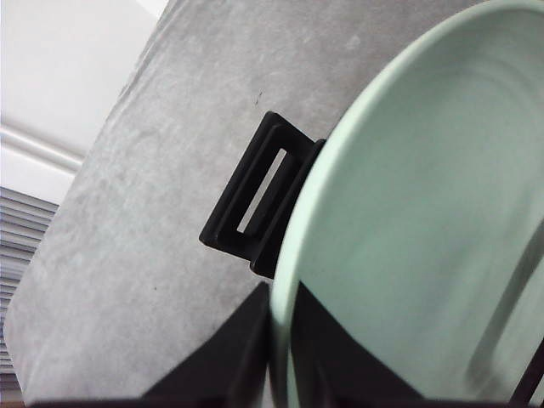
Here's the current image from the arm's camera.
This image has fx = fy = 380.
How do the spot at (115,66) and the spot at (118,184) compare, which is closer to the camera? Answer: The spot at (118,184).
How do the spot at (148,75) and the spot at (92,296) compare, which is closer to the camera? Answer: The spot at (92,296).
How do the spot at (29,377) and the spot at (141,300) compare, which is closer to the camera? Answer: The spot at (141,300).
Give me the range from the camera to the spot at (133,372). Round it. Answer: 42 cm.
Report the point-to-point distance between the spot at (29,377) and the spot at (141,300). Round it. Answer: 26 cm.
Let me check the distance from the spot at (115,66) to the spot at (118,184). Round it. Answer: 90 cm.
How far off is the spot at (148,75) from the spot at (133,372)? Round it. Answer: 44 cm.
